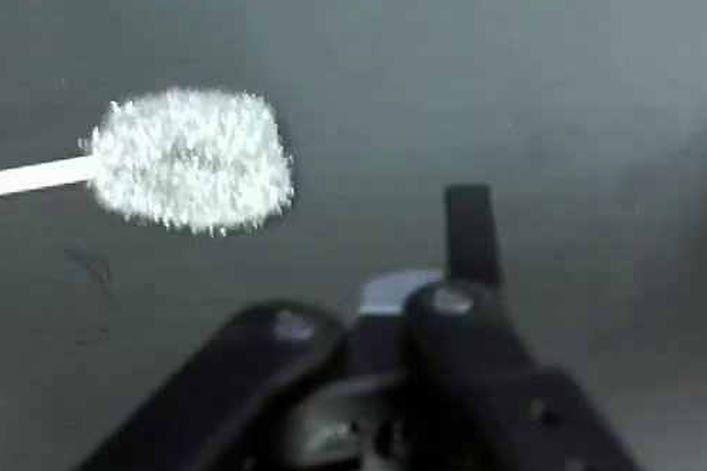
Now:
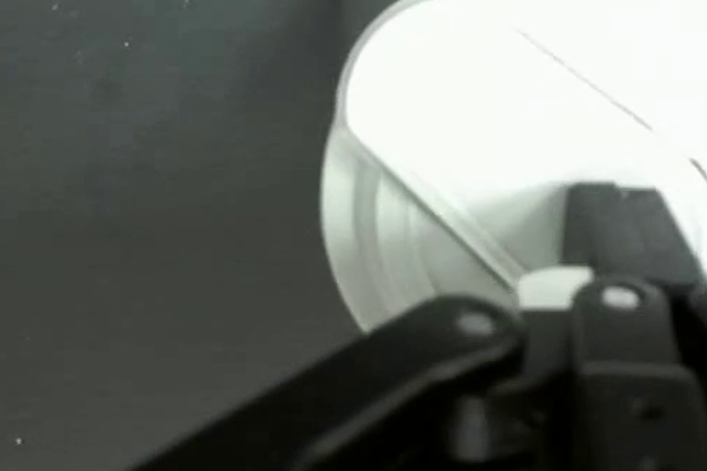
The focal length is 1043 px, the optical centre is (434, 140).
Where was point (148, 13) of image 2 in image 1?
[614, 226]
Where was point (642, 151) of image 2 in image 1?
out of view
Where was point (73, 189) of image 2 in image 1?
[592, 361]
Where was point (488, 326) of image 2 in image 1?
on the gripper
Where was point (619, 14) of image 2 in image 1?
out of view
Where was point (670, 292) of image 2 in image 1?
on the gripper
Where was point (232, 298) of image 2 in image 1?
out of view
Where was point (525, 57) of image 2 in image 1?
out of view
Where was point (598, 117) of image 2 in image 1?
out of view
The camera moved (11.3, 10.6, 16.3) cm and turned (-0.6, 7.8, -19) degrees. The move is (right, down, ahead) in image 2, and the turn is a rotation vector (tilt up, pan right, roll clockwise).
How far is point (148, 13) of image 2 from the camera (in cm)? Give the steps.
Match in image 1: (614, 226)
Lens distortion: small
Without the rotation = (614, 226) rotated by (0.6, -7.8, 19) degrees = (437, 244)
Disparity in x = 437 - 148 = 289 px
Pixels from centre = 437 - 434 = 3 px
Depth = (focal length * move right - pixels from centre * move ahead) / disparity = (1043 * 11.3 - 3 * 16.3) / 289 = (11785.9 - 48.9) / 289 = 11737 / 289 = 40.6 cm
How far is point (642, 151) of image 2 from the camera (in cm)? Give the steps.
Match in image 1: out of view, so can't triangulate
Depth by eye: about 17.2 cm
